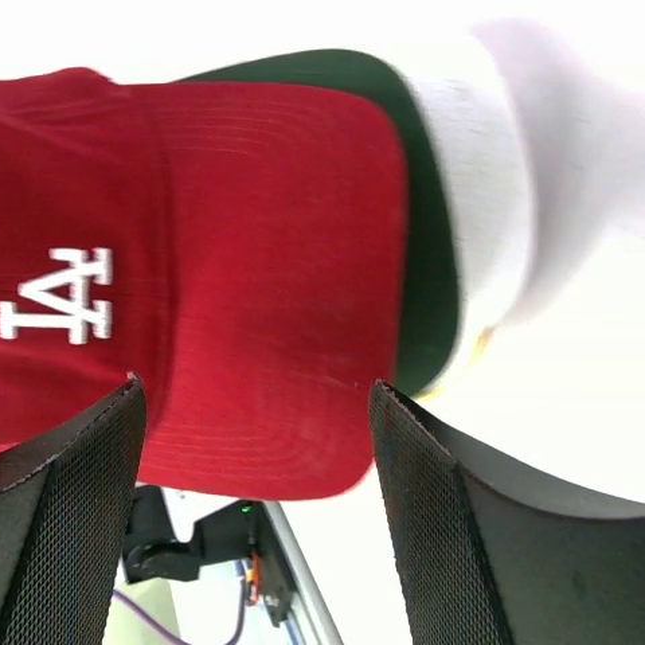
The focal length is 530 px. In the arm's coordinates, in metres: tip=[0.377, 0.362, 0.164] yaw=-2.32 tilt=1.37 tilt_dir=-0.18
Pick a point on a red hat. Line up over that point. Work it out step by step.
Red hat: pixel (50, 235)
Going straight down, the gripper lands at: (621, 377)
Error right in the image ≈ -0.046 m
Error up in the image ≈ 0.050 m
Image right, in the arm's axes = (cos(yaw), sin(yaw)) = (cos(-2.32), sin(-2.32)) = (-0.681, -0.732)
Image up, in the arm's axes = (-sin(yaw), cos(yaw)) = (0.732, -0.681)
Move = error right · image right + error up · image up = -0.046 · (-0.681, -0.732) + 0.050 · (0.732, -0.681) = (0.068, 0.000) m
Target = tip + move = (0.377, 0.362) + (0.068, 0.000) = (0.445, 0.362) m
Length of the move = √(0.068² + 0.000²) = 0.068 m
Lined up before moving (within 0.02 m)? 0.068 ≥ 0.02, so no
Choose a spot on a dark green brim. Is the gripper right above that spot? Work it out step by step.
Dark green brim: pixel (429, 298)
Going straight down, the gripper lands at: (621, 377)
Error right in the image ≈ -0.007 m
Error up in the image ≈ 0.028 m
Image right, in the arm's axes = (cos(yaw), sin(yaw)) = (cos(-2.32), sin(-2.32)) = (-0.681, -0.732)
Image up, in the arm's axes = (-sin(yaw), cos(yaw)) = (0.732, -0.681)
Move = error right · image right + error up · image up = -0.007 · (-0.681, -0.732) + 0.028 · (0.732, -0.681) = (0.025, -0.014) m
Target = tip + move = (0.377, 0.362) + (0.025, -0.014) = (0.402, 0.348) m
Length of the move = √(0.025² + (-0.014)²) = 0.029 m
Lined up (within 0.02 m)? 0.029 ≥ 0.02, so no
